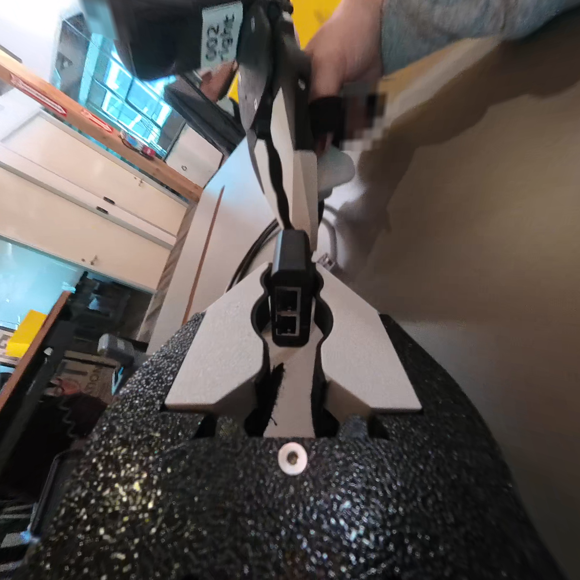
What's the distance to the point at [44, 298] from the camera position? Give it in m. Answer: I'd estimate 2.958m.
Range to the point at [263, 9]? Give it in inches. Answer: It's about 5.9in away.
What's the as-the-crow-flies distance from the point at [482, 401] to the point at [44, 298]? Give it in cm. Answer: Roughly 419.3cm in a straight line.
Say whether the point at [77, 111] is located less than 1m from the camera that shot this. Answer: no
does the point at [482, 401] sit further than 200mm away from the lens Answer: no
